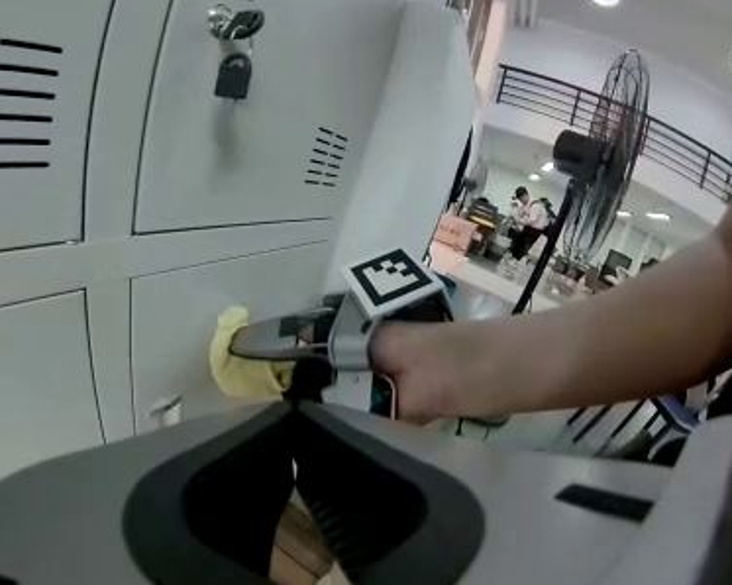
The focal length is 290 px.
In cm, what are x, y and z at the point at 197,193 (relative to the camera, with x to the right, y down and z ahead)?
(-11.5, -6.9, 17.4)

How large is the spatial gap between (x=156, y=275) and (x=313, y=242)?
0.693 ft

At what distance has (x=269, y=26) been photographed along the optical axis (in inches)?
6.14

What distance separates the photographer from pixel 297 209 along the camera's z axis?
0.973ft

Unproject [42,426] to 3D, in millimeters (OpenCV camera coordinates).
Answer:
(-216, 106, 122)

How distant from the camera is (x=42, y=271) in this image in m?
0.097

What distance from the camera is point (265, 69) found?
0.174 meters

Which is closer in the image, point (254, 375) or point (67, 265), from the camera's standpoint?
point (67, 265)

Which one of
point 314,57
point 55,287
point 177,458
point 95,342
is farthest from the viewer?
point 314,57

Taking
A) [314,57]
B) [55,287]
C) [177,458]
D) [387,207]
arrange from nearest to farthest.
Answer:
[177,458], [55,287], [314,57], [387,207]

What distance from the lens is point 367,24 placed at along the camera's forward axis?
25.5cm

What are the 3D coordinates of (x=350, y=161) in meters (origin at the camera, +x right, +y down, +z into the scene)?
(-0.015, -0.164, 0.355)

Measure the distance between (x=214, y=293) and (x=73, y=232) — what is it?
0.137 metres

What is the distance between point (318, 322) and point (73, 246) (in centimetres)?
18.5

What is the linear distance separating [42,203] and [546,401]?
1.082ft

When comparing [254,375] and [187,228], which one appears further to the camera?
[254,375]

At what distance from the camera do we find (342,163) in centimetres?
33.8

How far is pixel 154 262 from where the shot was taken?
16.6 cm

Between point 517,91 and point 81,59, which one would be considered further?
point 517,91

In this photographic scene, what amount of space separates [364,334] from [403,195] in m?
0.299

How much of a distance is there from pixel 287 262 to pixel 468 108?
0.595 meters

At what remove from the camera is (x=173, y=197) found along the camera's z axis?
15.8 centimetres

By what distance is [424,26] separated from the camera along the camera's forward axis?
12.76 inches
